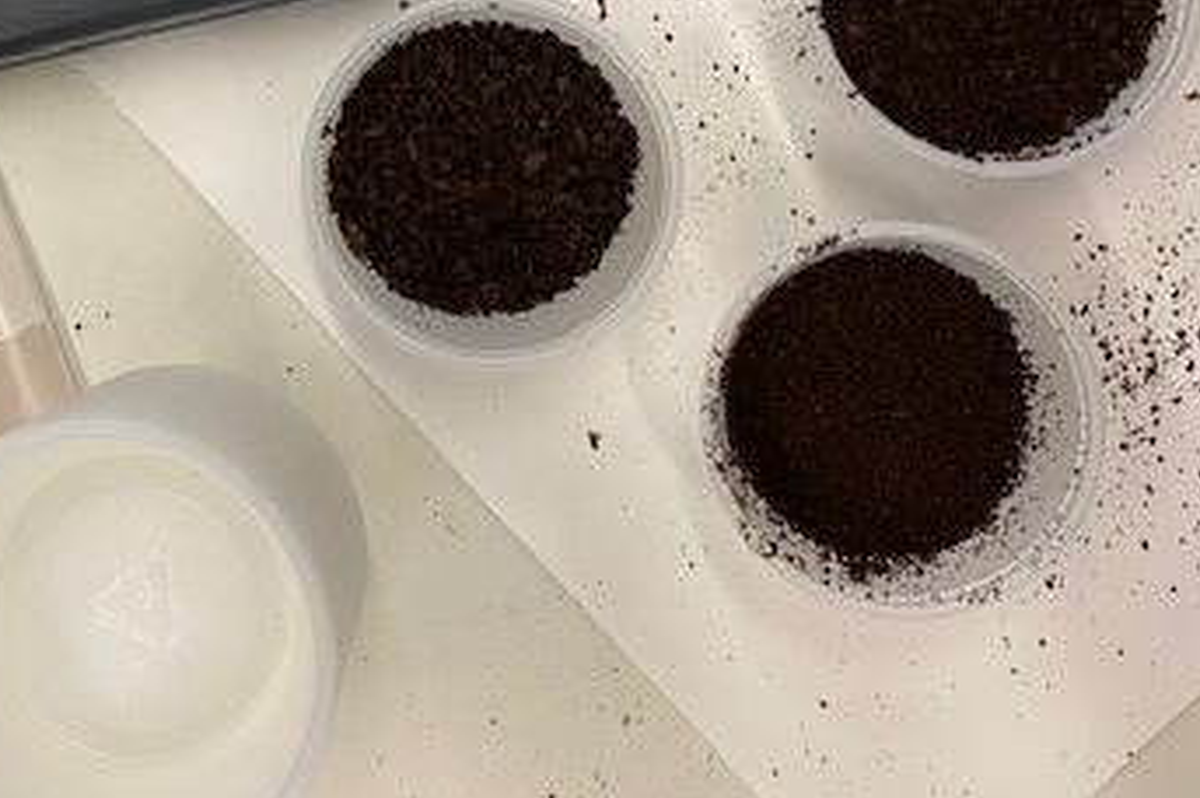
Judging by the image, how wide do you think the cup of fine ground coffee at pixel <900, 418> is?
Approx. 64 millimeters
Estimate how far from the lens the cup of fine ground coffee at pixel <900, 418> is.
Approx. 447 millimeters
